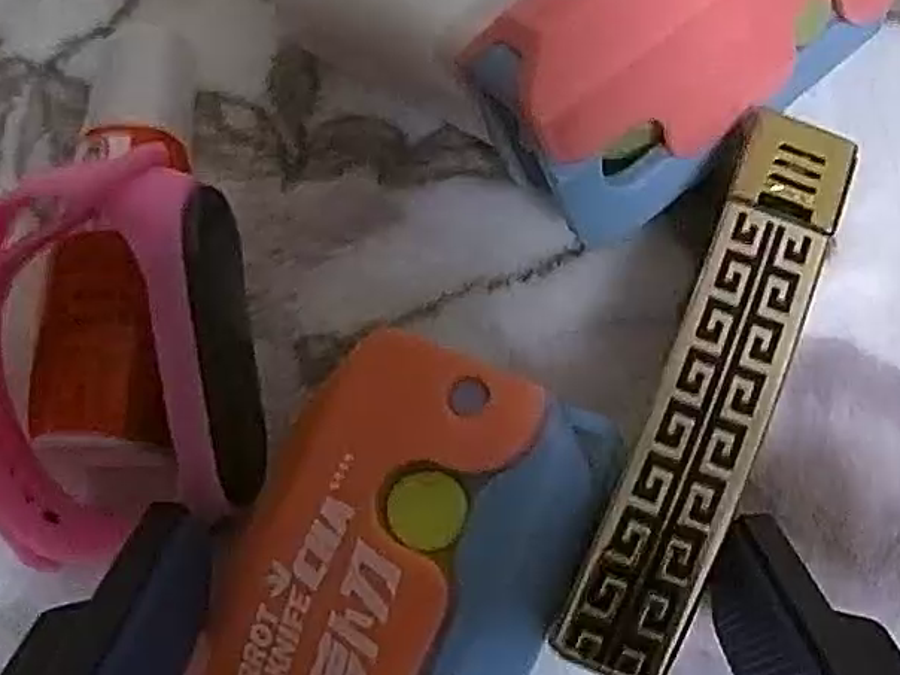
Find the true width of the gold-patterned black bar. In inches, please.
0.6in.
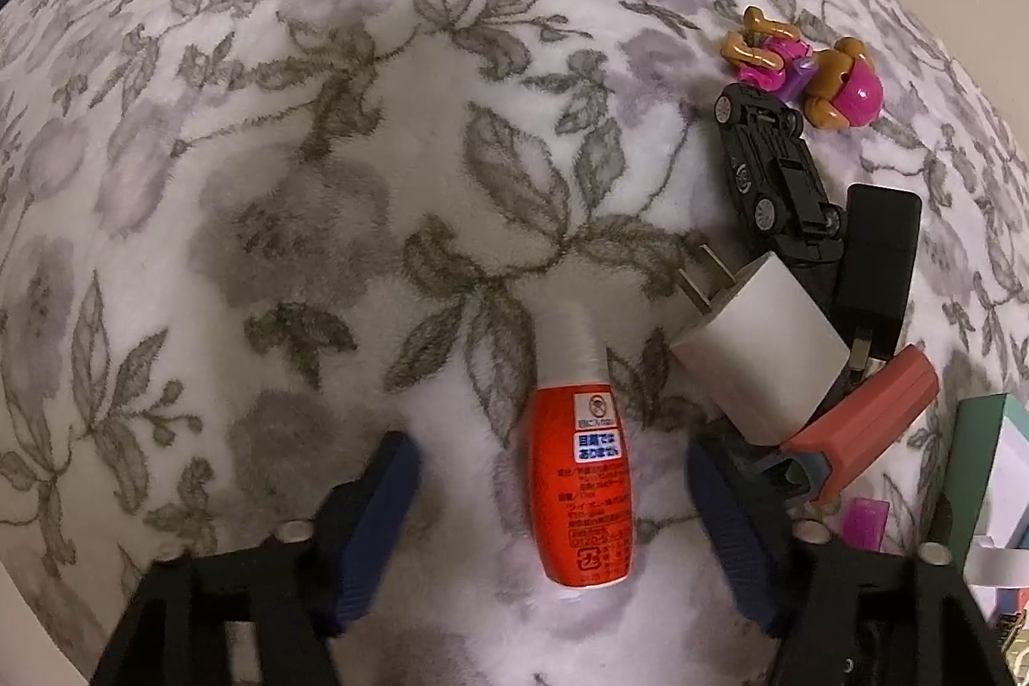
Find the true width of the orange bottle.
Options: 1.0in | 0.2in | 0.5in
1.0in
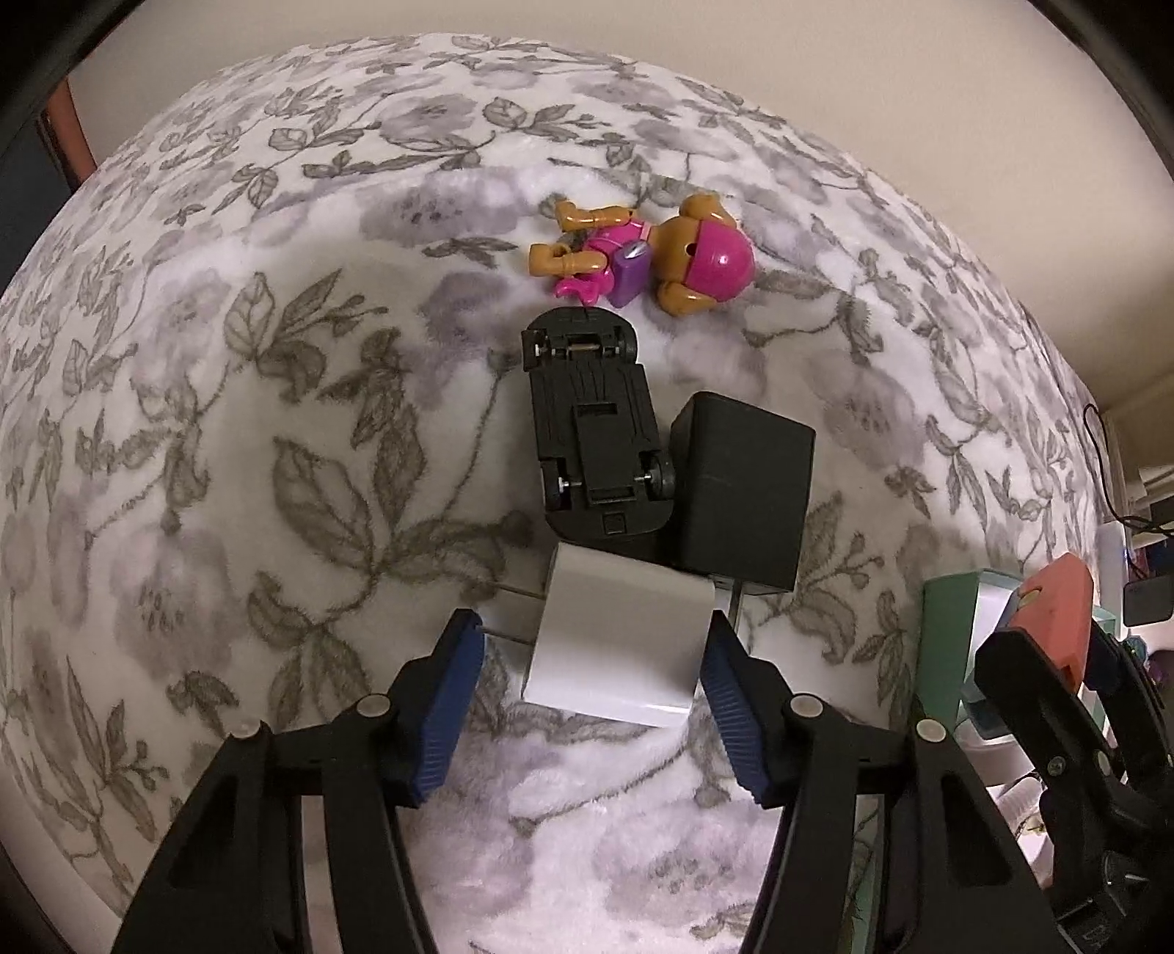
Find the true width of the black toy car.
Options: 2.6in | 1.3in
1.3in
